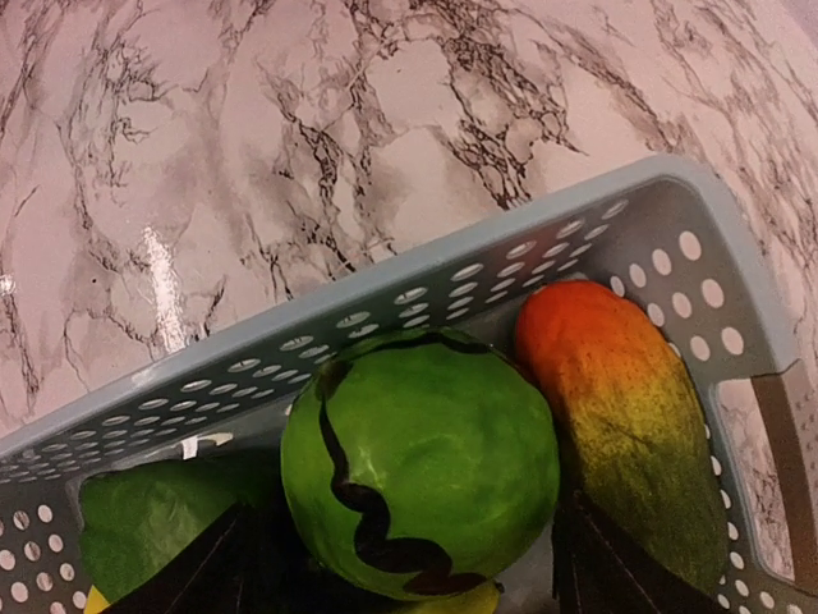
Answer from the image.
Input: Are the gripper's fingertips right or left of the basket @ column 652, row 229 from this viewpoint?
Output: left
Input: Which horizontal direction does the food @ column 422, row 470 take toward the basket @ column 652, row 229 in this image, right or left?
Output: right
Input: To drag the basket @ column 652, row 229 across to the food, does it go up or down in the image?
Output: down
